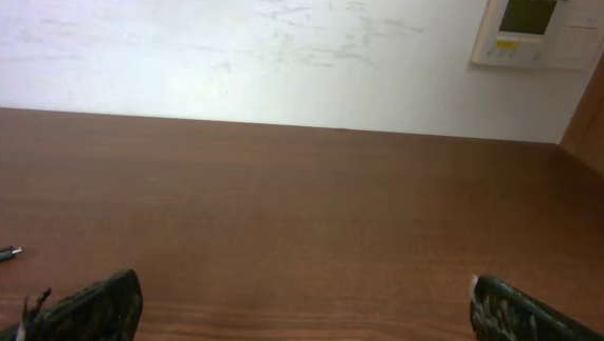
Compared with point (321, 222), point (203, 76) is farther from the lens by 183 mm.
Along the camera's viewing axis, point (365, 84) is 594 mm out.
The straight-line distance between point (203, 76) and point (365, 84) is 279 mm.
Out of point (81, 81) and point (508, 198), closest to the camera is point (508, 198).
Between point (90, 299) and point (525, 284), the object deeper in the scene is point (525, 284).
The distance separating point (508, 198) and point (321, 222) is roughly 280 mm.
